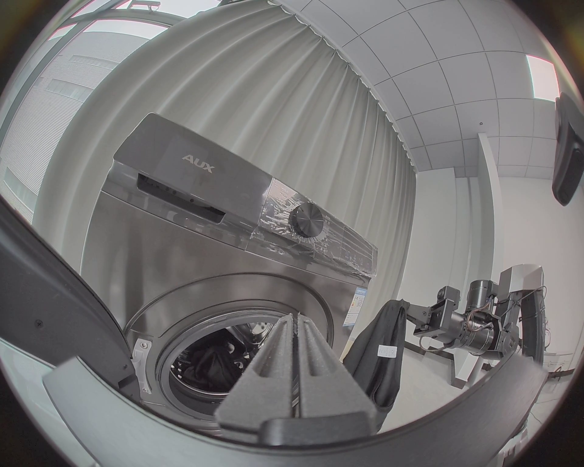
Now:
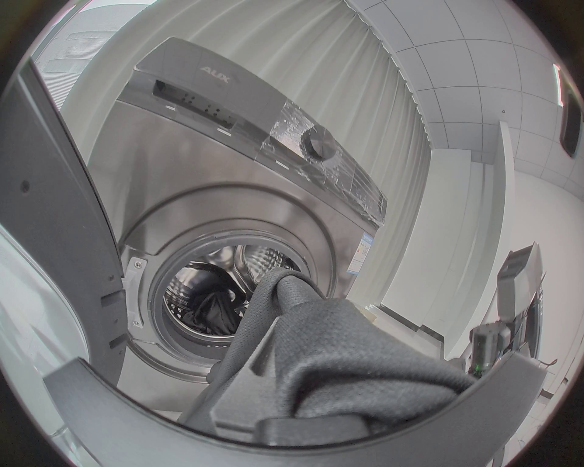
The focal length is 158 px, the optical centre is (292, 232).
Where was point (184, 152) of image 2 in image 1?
[177, 249]
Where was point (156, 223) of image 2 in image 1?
[157, 311]
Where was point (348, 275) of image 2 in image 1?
[345, 327]
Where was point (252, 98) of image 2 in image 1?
[237, 186]
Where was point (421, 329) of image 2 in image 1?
[428, 351]
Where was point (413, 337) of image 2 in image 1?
[421, 360]
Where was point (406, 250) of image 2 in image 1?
[403, 275]
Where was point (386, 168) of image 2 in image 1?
[374, 201]
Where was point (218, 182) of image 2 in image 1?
[212, 274]
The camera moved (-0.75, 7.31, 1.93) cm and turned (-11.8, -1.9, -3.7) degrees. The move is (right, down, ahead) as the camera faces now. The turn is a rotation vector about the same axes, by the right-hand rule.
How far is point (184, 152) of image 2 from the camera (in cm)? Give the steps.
Same point in image 1: (177, 249)
Lens distortion: too large to triangulate
Depth by eye: about 15.6 cm
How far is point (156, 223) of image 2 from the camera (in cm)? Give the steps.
Same point in image 1: (157, 311)
Lens distortion: too large to triangulate
Depth by eye: about 16.6 cm
